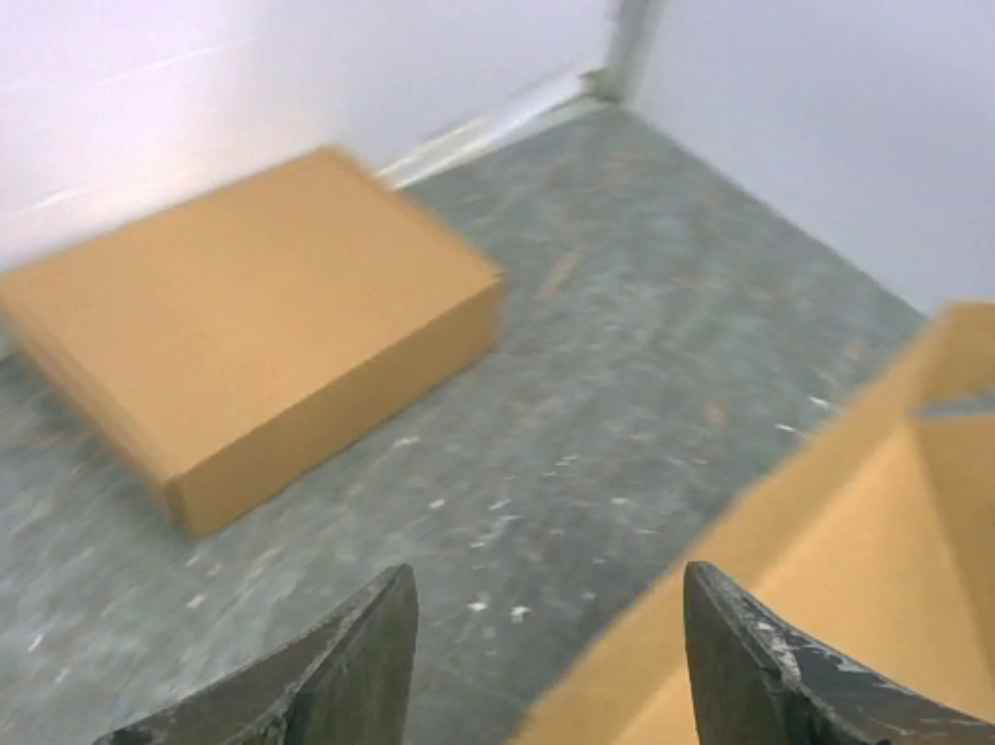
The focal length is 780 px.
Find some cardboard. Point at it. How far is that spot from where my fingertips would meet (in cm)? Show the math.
Where the fingertips would meet: pixel (539, 579), depth ≈ 14.9 cm
Cardboard: pixel (240, 330), depth ≈ 46.8 cm
Ahead = object depth - fingertip depth = 46.8 - 14.9 = 31.9 cm
Right of the fingertips ≈ -18.5 cm
Down from the fingertips ≈ -10.8 cm
Distance = √(ahead² + right² + down²) = √(31.9² + (-18.5)² + (-10.8)²) = 38.4 cm
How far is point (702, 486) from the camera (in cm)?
55.2
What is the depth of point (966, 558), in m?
0.350
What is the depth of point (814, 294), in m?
0.704
